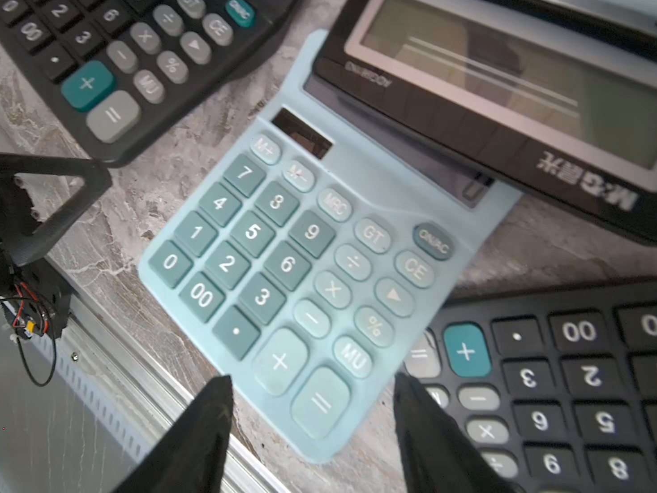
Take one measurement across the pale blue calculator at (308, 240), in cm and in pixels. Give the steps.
Physical span ≈ 10.8 cm
Edges: (214, 167), (423, 328)
Span in the image = √((423 − 214)² + (328 − 167)²) = 264 px
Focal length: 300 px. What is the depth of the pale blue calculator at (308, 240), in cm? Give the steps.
Depth = focal length × physical span / span in the image = 300 × 10.8 / 264 = 12.3 cm
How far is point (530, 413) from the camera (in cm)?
13.2
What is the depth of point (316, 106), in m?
0.14
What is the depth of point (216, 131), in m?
0.20
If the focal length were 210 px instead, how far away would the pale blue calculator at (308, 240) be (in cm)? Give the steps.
Depth = focal length × physical span / span in the image = 210 × 10.8 / 264 = 8.6 cm
